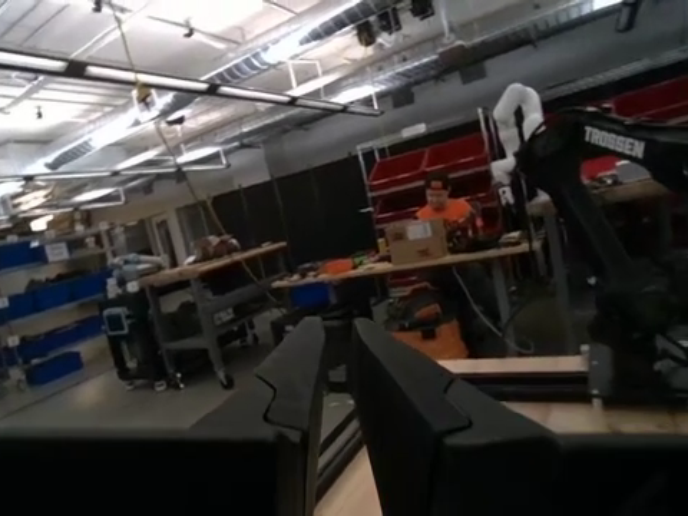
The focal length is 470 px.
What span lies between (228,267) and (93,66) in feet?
6.701

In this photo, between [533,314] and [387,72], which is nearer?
[533,314]

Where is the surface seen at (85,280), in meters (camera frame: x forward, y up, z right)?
(5.347, -0.270, -3.140)

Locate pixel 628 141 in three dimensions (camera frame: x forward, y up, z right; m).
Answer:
(0.598, 0.143, 0.346)

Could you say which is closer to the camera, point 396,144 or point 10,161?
point 396,144

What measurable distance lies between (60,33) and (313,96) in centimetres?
256.1

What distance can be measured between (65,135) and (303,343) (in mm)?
6336

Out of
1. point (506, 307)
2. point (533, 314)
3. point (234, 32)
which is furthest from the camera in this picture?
point (234, 32)

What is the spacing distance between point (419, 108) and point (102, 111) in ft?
12.011

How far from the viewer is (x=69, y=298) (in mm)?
5203

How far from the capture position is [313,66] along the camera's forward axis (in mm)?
5186

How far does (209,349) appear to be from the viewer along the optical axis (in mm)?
4077

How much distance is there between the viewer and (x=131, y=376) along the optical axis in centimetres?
464.2

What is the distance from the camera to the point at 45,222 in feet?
17.775

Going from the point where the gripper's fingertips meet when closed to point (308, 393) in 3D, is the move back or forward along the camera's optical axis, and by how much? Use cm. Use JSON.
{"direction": "back", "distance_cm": 4.1}

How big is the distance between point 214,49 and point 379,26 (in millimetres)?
1626

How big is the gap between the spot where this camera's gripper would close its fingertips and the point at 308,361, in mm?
31

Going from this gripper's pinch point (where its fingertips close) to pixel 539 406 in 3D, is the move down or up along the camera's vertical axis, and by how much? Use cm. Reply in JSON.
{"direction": "down", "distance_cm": 20.7}

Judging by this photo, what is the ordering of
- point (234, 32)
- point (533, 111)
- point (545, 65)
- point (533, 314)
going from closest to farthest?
point (533, 111) < point (533, 314) < point (234, 32) < point (545, 65)

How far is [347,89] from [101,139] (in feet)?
9.578

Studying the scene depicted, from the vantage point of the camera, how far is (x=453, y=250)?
10.248 feet

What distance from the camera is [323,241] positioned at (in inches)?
192.50

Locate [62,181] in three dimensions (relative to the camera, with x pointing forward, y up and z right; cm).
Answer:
(555.1, 97.2, -356.4)

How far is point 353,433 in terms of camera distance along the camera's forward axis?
0.739 meters

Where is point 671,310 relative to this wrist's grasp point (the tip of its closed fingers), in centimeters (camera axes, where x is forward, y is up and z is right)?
(50.9, -4.6, 41.1)

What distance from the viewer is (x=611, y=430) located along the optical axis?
2.058 ft

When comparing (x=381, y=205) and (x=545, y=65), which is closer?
(x=381, y=205)
